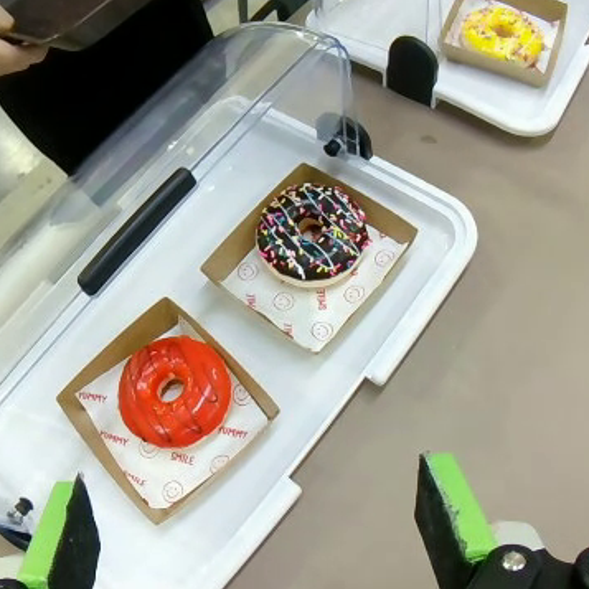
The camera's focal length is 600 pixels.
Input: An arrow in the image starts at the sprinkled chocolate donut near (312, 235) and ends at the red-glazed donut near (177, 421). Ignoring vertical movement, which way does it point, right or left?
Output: left
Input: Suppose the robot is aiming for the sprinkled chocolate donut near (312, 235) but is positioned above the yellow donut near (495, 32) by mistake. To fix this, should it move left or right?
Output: left
